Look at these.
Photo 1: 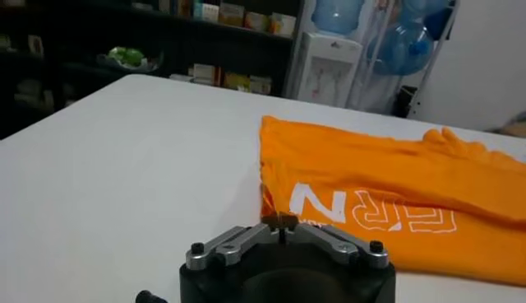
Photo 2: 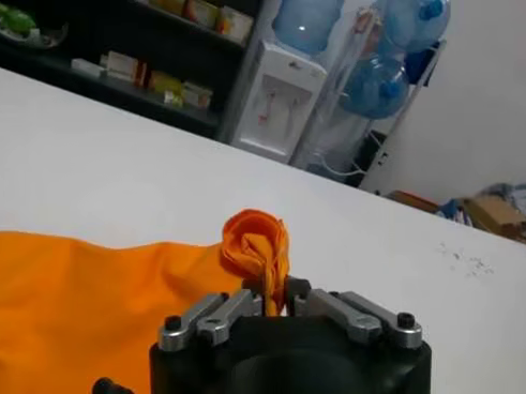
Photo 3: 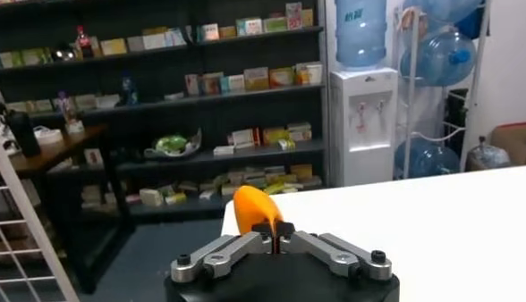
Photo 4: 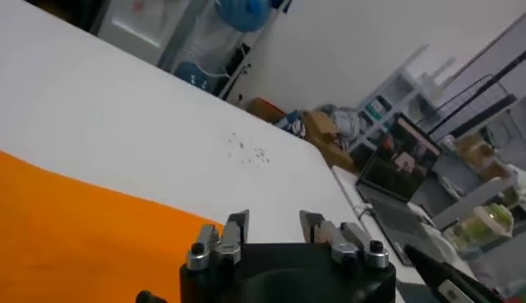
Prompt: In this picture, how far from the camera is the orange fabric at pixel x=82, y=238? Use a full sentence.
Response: The distance from the camera to the orange fabric at pixel x=82, y=238 is 24.5 cm.

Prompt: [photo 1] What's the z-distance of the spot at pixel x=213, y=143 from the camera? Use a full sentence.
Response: The spot at pixel x=213, y=143 is at a depth of 37.2 cm.

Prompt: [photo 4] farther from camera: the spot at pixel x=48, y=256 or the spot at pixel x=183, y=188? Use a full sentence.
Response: For the spot at pixel x=48, y=256 versus the spot at pixel x=183, y=188, the deeper object is the spot at pixel x=183, y=188.

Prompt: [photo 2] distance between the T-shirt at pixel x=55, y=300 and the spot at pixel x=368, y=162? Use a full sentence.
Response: From the T-shirt at pixel x=55, y=300 to the spot at pixel x=368, y=162 it is 184.5 cm.

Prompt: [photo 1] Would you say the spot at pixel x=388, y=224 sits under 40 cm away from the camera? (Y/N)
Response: Y

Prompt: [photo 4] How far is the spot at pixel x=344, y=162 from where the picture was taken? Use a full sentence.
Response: In camera coordinates, the spot at pixel x=344, y=162 has a depth of 228.6 cm.

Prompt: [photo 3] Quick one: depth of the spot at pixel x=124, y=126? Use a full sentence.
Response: By my estimate, the spot at pixel x=124, y=126 is 203.8 cm from the camera.

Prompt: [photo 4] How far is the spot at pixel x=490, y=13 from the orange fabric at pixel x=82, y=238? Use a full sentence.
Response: The direct distance between the spot at pixel x=490, y=13 and the orange fabric at pixel x=82, y=238 works out to 307.7 cm.

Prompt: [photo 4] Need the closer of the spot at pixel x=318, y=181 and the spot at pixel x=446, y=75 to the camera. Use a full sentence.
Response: Looking at the spot at pixel x=318, y=181 and the spot at pixel x=446, y=75, what sits nearer the lens is the spot at pixel x=318, y=181.

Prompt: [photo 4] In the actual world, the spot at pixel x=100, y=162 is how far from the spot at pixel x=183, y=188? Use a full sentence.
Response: In the real scene, the spot at pixel x=100, y=162 and the spot at pixel x=183, y=188 are separated by 10.5 cm, point to point.

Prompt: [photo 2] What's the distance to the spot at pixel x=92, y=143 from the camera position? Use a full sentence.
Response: The camera depth at the spot at pixel x=92, y=143 is 47.8 cm.

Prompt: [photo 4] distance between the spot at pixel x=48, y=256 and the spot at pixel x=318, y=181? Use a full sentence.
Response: The distance from the spot at pixel x=48, y=256 to the spot at pixel x=318, y=181 is 56.0 cm.

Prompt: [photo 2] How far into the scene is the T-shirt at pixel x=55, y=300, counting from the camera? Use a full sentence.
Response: The estimated depth of the T-shirt at pixel x=55, y=300 from the camera is 25.8 cm.

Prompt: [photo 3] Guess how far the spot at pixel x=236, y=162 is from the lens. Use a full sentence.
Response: Looking through the camera, the spot at pixel x=236, y=162 is about 211.7 cm away.

